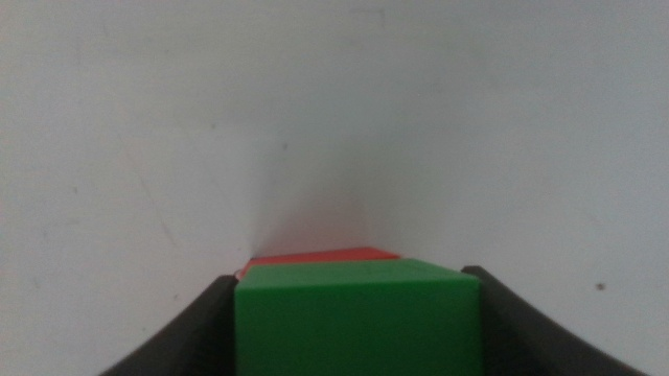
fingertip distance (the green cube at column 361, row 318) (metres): 0.020
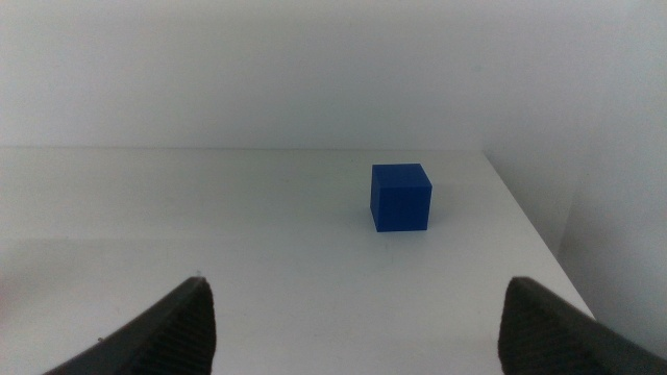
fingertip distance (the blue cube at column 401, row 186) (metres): 0.336
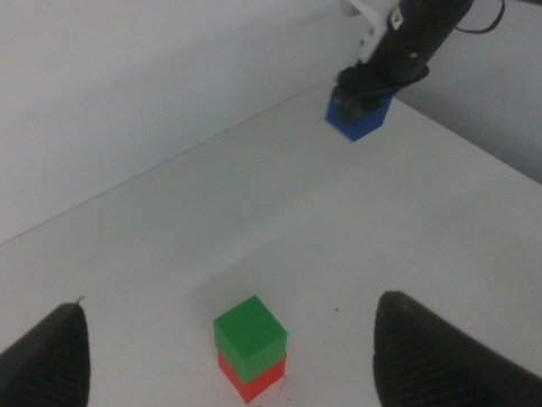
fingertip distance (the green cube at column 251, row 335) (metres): 0.366
